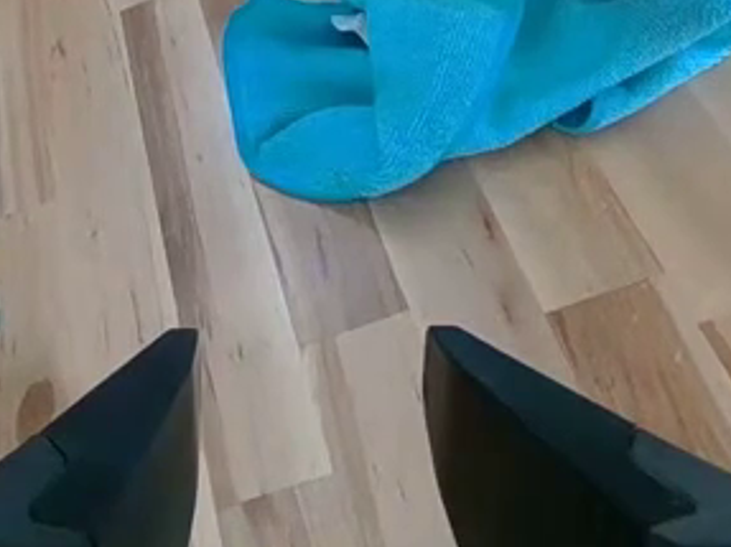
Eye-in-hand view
depth offset the teal cloth at pixel (497, 3) relative to the surface at (324, 520): 2.6 inches.
camera-to-surface at (286, 118) distance: 13.9 inches.
estimated depth of the surface at (319, 176): 13.4 inches.
